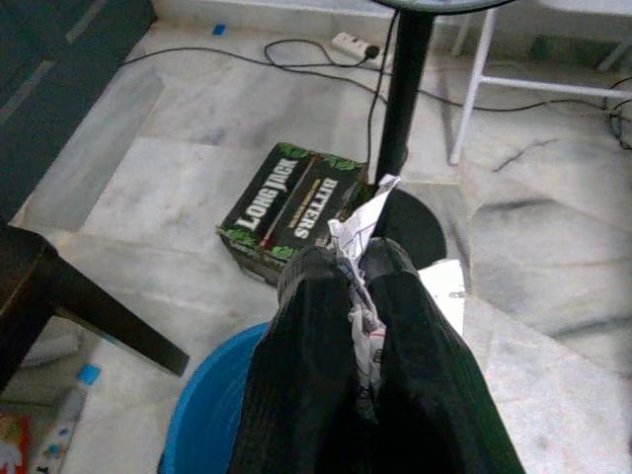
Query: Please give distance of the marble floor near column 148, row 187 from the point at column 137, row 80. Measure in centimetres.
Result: About 35.5 centimetres apart.
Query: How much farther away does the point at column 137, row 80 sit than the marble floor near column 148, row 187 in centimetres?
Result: Looks like 16.5 centimetres.
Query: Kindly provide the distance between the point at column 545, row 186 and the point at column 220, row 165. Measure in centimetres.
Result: Roughly 70.8 centimetres.
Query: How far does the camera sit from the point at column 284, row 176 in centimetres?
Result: 70.0 centimetres or so.
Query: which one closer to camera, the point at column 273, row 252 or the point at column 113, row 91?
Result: Should be the point at column 273, row 252.
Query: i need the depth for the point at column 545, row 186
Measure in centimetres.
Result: Somewhere near 85.2 centimetres.
